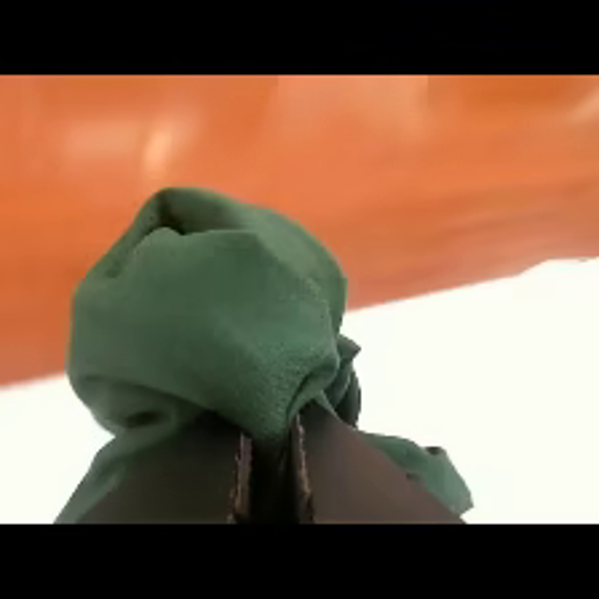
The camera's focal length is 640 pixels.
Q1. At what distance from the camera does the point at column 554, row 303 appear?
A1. 87.4 centimeters

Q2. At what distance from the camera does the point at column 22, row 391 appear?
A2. 64.1 centimeters

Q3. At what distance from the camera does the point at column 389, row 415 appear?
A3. 72.1 centimeters

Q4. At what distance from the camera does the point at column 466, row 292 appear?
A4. 85.0 centimeters

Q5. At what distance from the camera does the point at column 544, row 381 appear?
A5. 79.8 centimeters

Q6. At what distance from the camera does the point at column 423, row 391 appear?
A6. 74.8 centimeters

